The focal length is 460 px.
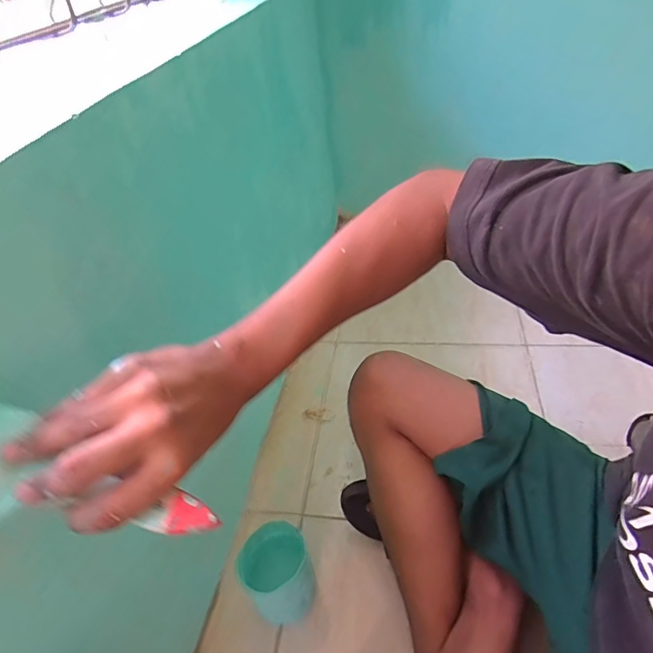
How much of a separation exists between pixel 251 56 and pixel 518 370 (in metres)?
0.726

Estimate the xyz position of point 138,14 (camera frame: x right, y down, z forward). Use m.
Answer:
(-0.315, -0.525, 0.780)

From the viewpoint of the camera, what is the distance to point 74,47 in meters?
0.779

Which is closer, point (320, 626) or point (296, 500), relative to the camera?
point (320, 626)

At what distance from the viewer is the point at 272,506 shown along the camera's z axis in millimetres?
757

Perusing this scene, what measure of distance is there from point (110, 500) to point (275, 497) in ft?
1.825

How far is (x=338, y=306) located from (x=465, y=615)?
412 mm

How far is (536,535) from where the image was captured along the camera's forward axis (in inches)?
19.88

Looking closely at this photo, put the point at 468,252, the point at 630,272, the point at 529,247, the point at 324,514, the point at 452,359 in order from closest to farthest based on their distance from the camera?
the point at 630,272
the point at 529,247
the point at 468,252
the point at 324,514
the point at 452,359

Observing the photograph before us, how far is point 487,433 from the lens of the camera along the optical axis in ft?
1.822

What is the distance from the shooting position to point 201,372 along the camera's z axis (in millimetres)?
299

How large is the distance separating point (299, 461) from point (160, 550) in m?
0.276

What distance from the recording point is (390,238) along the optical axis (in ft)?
1.187

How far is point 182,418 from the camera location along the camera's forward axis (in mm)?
265

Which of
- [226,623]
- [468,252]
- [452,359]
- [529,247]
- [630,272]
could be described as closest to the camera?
[630,272]

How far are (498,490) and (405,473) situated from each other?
0.373 ft

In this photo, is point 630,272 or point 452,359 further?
point 452,359

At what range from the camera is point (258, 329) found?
0.330m

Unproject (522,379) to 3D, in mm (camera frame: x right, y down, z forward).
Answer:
(373, 101, 885)

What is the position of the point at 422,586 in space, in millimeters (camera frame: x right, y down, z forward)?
(115, 312, 556)

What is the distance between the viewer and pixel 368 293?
36.8 cm

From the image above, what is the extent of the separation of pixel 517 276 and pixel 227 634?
1.944 feet

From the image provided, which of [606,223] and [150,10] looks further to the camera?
[150,10]
